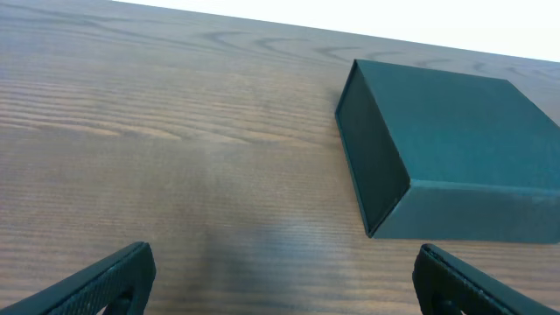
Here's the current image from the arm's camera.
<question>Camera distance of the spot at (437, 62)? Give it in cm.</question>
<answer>56.0 centimetres from the camera.</answer>
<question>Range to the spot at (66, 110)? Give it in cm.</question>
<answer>30.8 centimetres.</answer>
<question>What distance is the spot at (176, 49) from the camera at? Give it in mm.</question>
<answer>432 millimetres, roughly.</answer>
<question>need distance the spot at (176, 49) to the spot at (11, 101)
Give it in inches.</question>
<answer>I get 8.3 inches.</answer>
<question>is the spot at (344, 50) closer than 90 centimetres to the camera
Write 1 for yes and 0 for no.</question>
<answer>1</answer>
